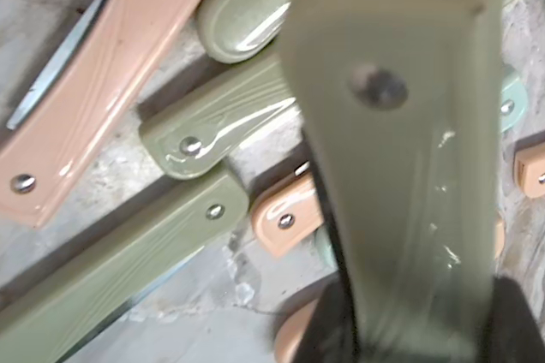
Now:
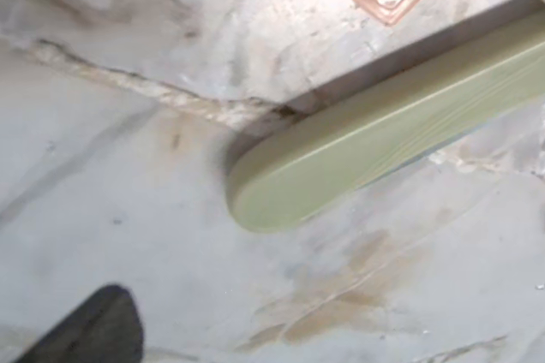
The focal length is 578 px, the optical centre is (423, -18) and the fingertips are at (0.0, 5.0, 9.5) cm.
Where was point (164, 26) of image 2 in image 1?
out of view
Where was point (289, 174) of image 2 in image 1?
out of view
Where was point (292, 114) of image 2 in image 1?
out of view
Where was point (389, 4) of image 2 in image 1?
[34, 211]
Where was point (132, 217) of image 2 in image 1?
out of view
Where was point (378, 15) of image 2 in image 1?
[27, 222]
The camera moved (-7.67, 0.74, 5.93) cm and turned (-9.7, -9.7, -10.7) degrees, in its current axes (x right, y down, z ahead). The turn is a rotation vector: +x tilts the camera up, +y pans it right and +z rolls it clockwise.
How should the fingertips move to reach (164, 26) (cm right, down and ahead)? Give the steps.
Same point in image 1: out of view, so can't triangulate
Depth ≈ 12.0 cm
Right of the camera = (x − centre x) × depth ÷ focal length = (164 − 423) × 12.0 ÷ 578 = -5.4 cm
Down from the camera = (y − centre y) × depth ÷ focal length = (26 − (-18)) × 12.0 ÷ 578 = 0.9 cm
Offset = (right, down, depth) − fingertips = (-5.4, 0.9, 12.0) − (0.0, 5.0, 9.5) = (-5.4, -4.1, 2.5) cm
Between the fingers? no
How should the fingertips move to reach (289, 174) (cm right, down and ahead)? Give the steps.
Same point in image 1: out of view, so can't triangulate
Depth ≈ 13.3 cm
Right of the camera ≈ -3.1 cm
Down from the camera ≈ 4.1 cm
Offset = (right, down, depth) − fingertips = (-3.1, 4.1, 13.3) − (0.0, 5.0, 9.5) = (-3.1, -0.9, 3.8) cm
Between the fingers? no
